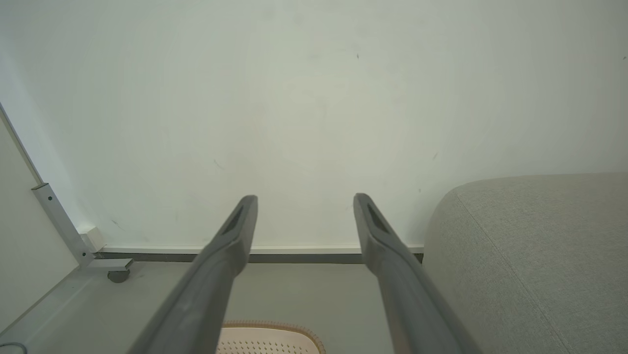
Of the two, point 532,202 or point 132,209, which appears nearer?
point 532,202

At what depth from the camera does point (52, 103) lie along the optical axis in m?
0.64

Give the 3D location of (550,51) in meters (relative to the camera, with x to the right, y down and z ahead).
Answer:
(0.471, -0.288, 0.453)

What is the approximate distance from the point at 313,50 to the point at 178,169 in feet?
1.61

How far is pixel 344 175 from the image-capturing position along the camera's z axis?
0.63 metres

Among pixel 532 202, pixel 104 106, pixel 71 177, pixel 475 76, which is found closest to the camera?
pixel 532 202

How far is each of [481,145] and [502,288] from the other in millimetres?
381

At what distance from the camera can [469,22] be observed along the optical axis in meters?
0.46

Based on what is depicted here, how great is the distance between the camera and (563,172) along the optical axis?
0.55m

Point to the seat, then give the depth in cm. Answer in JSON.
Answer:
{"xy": [535, 250], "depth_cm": 29.7}

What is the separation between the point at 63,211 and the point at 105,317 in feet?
1.16

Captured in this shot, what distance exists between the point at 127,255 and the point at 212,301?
103.0cm

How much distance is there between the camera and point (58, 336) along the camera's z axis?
0.63 m

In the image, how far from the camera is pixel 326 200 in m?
0.67

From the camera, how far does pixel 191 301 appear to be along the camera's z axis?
65 mm

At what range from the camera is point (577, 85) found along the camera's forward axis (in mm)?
471

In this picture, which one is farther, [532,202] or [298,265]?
[298,265]

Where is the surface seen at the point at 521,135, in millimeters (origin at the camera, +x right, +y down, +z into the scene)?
(468, -136, 531)
